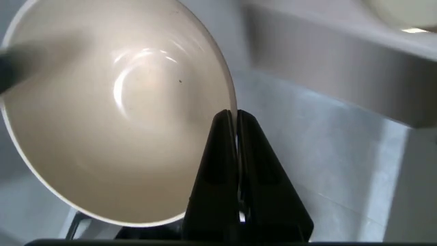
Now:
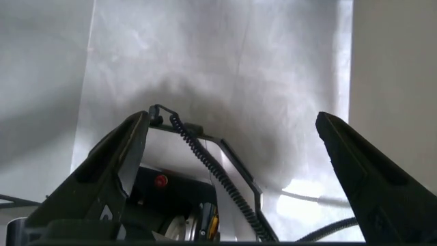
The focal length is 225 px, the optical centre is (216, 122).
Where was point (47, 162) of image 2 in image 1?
[53, 208]
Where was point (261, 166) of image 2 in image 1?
out of view
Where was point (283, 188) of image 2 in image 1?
out of view
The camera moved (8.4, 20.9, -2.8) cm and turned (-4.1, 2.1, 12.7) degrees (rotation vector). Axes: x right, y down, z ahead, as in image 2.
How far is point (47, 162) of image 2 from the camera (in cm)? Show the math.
Match in image 1: (53, 208)
Lens distortion: small
Corrected for the turn = (53, 208) rotated by (4.1, -2.1, -12.7) degrees = (67, 226)
Shift in y = 226 - 162 = 64 px
Pixels from centre = 226 - 122 = 104 px
Depth = (focal length · move down - pixels from centre · move ahead) / shift = (225 · 20.9 - 104 · (-2.8)) / 64 = (4702.5 - (-291.2)) / 64 = 4993.7 / 64 = 78.0 cm
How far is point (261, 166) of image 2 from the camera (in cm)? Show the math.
Match in image 1: out of view, so can't triangulate
Depth by eye ≈ 70.5 cm
